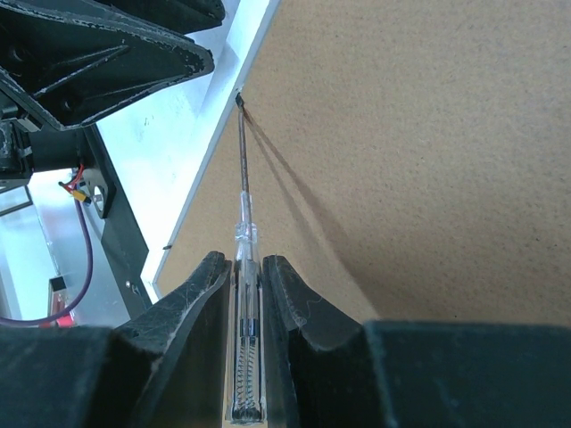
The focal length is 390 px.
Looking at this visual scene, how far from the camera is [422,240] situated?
5.24 inches

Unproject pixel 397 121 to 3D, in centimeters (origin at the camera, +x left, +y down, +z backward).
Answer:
(-3.6, -3.0, -13.0)

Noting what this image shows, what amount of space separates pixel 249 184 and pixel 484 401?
0.565ft

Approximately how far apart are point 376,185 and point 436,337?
112mm

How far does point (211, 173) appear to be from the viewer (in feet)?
0.731

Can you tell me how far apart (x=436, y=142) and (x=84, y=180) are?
0.467m

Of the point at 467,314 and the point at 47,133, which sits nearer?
the point at 467,314

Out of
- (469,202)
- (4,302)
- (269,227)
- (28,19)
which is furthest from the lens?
(4,302)

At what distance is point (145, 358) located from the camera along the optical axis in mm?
40

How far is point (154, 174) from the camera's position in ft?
1.072

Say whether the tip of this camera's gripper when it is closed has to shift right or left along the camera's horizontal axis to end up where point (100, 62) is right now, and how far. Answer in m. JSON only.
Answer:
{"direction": "left", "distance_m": 0.064}

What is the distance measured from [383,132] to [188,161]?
14.3 centimetres

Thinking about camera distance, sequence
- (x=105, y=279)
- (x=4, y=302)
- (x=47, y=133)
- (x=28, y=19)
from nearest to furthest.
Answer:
(x=28, y=19)
(x=47, y=133)
(x=105, y=279)
(x=4, y=302)

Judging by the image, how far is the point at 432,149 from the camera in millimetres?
124

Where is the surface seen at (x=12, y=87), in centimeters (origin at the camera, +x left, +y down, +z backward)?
(11.6, -5.4, -15.4)

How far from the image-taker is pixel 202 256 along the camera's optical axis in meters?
0.253

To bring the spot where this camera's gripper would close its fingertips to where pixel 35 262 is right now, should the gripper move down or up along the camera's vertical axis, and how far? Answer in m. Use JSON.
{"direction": "down", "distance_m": 0.283}

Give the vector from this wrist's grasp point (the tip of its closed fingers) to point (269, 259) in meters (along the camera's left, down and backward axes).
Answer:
(-0.010, -0.003, 0.017)

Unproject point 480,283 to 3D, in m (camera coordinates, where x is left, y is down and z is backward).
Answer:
(-0.059, 0.021, -0.122)

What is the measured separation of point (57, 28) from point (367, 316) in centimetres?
17.0

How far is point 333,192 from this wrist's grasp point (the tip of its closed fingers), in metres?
0.044

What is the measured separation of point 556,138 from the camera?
0.330 ft

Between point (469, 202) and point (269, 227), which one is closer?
point (469, 202)

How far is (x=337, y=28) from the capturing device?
13.9cm

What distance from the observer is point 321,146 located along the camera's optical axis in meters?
0.156

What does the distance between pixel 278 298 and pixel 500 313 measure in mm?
70

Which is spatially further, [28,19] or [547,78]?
[28,19]
